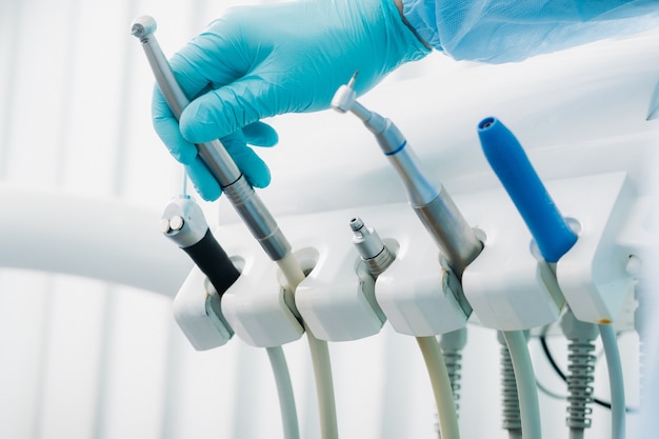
**Question:** In the real world, how wide is the metal nozzle located at [371, 247]? Report lengths in centimeters. Tell me briefly.
**Answer:** About 1.4 cm, judging by the image.

**Question:** Before I do anything, I need to know how wide the metal dental instrument located at [215, 153] is. Report lengths in centimeters. Answer in a sentence.
**Answer:** I'd put it at 1.4 cm.

**Question:** Determine the length of the metal dental instrument located at [215, 153]. Report lengths in centimeters. Tell me briefly.
**Answer:** Around 15.6 cm long.

